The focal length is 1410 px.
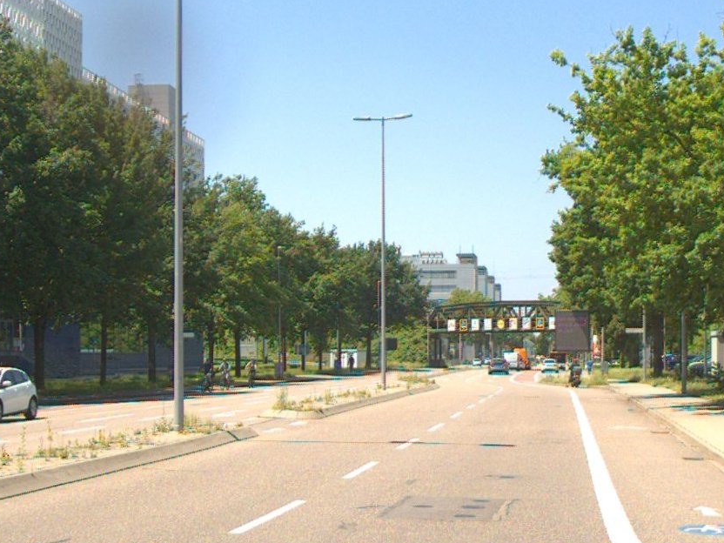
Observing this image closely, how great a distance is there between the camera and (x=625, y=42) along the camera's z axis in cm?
3861

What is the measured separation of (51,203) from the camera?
203ft

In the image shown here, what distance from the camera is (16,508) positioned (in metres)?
13.9

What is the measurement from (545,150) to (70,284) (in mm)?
23305

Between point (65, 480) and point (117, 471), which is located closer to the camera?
point (65, 480)

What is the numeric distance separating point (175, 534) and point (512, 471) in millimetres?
8830

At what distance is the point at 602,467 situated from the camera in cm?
2087

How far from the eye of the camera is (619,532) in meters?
12.6

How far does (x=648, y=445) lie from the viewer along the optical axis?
2619 centimetres

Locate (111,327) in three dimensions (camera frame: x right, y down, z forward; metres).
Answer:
(-14.02, 3.03, 79.06)

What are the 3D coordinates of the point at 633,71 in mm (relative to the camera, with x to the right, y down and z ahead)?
(7594, -5307, 39291)

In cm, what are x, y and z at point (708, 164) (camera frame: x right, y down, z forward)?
(948, -281, 3843)

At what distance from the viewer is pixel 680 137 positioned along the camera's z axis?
41156 mm

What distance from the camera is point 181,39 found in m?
25.6

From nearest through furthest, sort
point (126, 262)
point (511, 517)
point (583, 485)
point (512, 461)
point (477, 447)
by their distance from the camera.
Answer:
point (511, 517), point (583, 485), point (512, 461), point (477, 447), point (126, 262)

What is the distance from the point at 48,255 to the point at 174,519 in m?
50.6

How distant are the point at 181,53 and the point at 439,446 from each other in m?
8.17

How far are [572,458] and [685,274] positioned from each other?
2156 centimetres

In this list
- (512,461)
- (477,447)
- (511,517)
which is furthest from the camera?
(477,447)

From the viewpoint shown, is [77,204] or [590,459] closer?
[590,459]

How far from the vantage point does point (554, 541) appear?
39.3 ft

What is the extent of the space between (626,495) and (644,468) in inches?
172

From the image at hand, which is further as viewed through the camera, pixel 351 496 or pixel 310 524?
pixel 351 496
